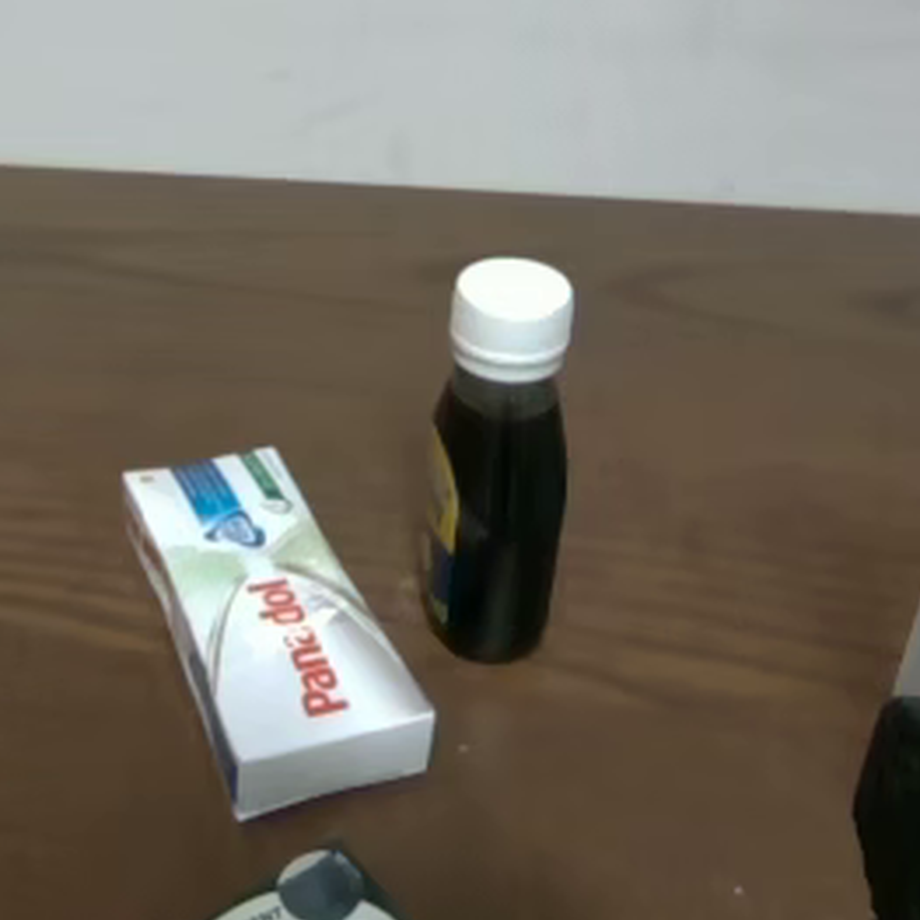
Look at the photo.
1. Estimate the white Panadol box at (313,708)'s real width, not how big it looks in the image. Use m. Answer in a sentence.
The span of the white Panadol box at (313,708) from edge to edge is 0.049 meters.
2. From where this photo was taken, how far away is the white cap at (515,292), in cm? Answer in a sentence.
The distance between the lens and the white cap at (515,292) is 27.7 centimeters.
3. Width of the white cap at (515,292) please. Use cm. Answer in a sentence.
Width-wise, the white cap at (515,292) comes in at 2.8 centimeters.
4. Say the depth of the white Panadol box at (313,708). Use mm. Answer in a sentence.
From the lens, the white Panadol box at (313,708) is about 273 millimeters away.
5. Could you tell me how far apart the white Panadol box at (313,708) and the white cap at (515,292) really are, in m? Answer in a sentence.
The white cap at (515,292) lies at a distance from the white Panadol box at (313,708) of about 0.112 meters.
